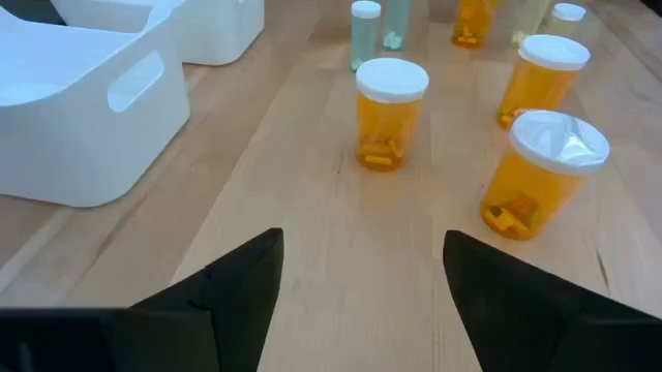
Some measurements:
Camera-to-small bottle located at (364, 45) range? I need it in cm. 33.0 centimeters
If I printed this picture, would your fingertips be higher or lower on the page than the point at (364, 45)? lower
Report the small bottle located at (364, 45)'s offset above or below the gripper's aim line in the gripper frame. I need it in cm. 7.6 centimeters up
